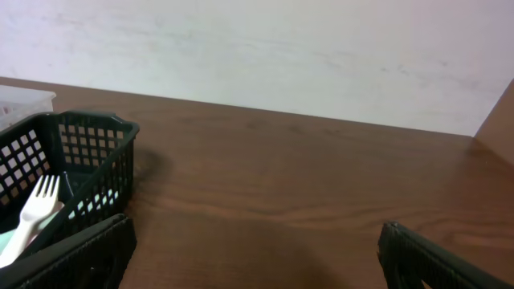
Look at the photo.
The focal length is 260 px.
To face the white handle head-on, the arm should shift in its camera frame down.
Moving straight along its axis, the tool tip reaches the level of the white handle after 10cm.
Seen from the camera, the white basket located at [24, 101] lies at a depth of 35cm.
Measured sideways from the fingers, the position of the black basket located at [74, 144] is 23cm left.
